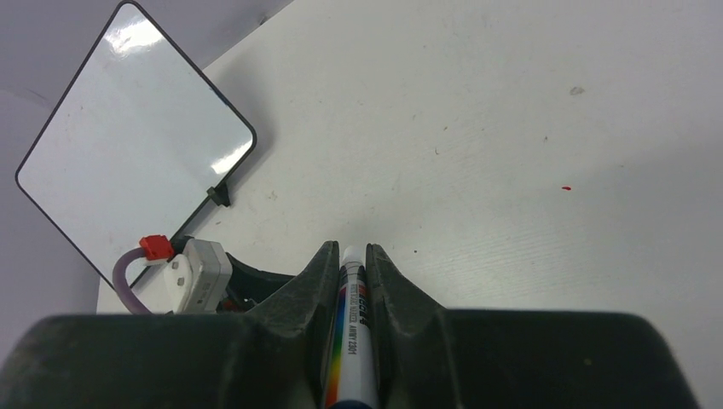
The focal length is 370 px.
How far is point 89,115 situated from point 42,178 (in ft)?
0.547

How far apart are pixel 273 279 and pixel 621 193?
12.69 inches

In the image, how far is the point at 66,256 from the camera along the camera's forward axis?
2.569 feet

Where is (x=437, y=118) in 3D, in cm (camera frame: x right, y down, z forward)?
(9.1, -9.8, 42.7)

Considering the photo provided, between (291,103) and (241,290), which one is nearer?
(241,290)

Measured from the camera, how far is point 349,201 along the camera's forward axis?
46.8 cm

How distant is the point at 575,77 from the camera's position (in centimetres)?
35.5

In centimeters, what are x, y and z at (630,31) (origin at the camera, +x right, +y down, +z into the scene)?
(25.2, -15.9, 33.8)

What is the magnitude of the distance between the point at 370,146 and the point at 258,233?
0.213 meters

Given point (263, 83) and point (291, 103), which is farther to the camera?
point (263, 83)

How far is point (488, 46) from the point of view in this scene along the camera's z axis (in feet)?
1.360

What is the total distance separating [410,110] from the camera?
45.1 centimetres

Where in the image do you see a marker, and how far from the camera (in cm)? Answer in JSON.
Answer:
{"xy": [352, 341], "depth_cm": 8.6}

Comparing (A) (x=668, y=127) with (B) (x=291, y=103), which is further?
(B) (x=291, y=103)

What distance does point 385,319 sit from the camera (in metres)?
0.071

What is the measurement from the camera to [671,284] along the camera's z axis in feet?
0.919

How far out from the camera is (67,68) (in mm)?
763

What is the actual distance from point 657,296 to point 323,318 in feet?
1.037
